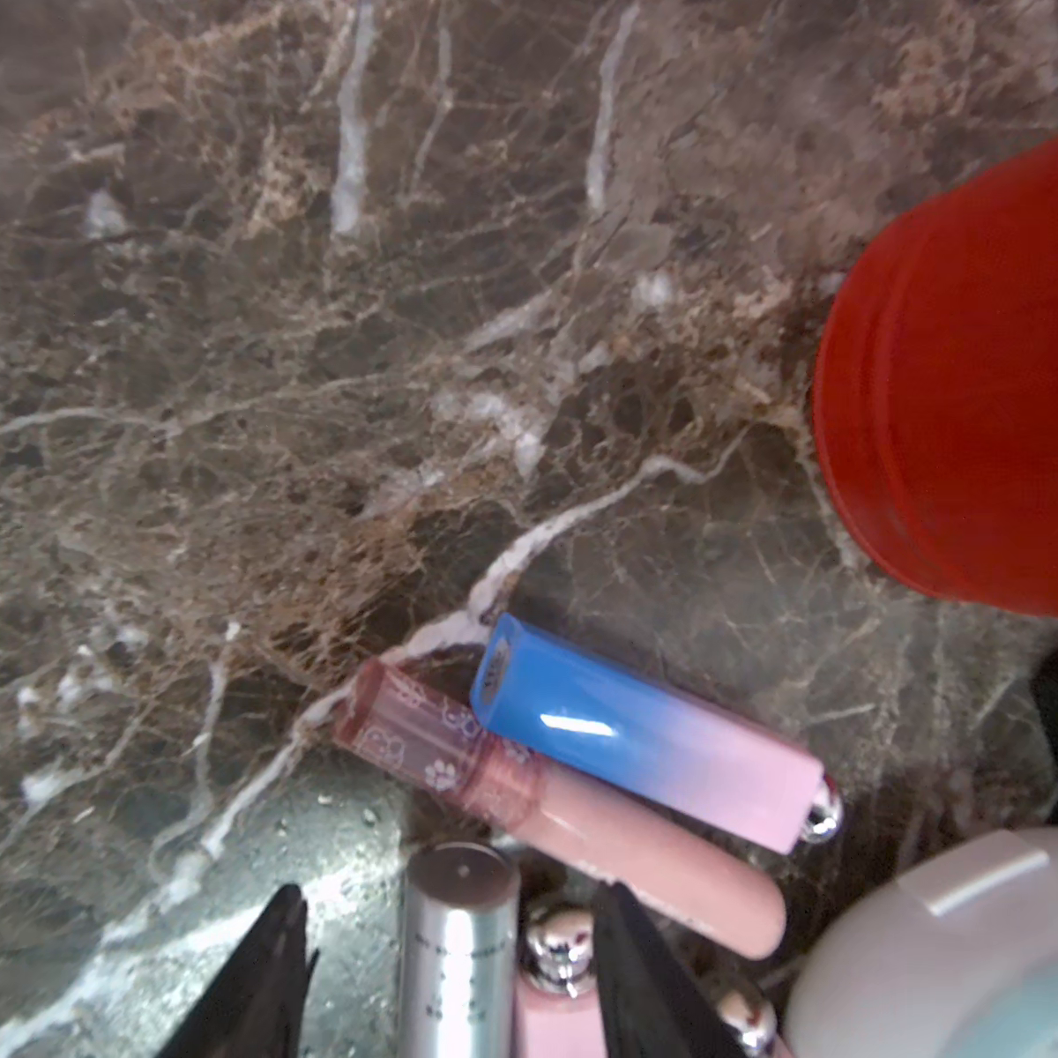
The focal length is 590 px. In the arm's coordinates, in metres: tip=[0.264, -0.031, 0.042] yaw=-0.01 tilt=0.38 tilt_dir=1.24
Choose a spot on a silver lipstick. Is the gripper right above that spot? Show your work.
Silver lipstick: at (457, 915)
Spot straight below the gripper: (440, 798)
Error right in the picture ≈ 0.003 m
Error up in the picture ≈ -0.019 m
Picture right, in the arm's axes = (cos(yaw), sin(yaw)) = (cos(-0.01), sin(-0.01)) = (1.000, -0.010)
Picture up, in the arm's axes = (-sin(yaw), cos(yaw)) = (0.010, 1.000)
Move = error right × picture right + error up × picture up = 0.003 × (1.000, -0.010) + (-0.019) × (0.010, 1.000) = (0.003, -0.019) m
Target = tip + move = (0.264, -0.031) + (0.003, -0.019) = (0.267, -0.050) m
Distance to move = √(0.003² + (-0.019)²) = 0.019 m
Lined up (within 0.02 m)? 0.019 < 0.02, so yes
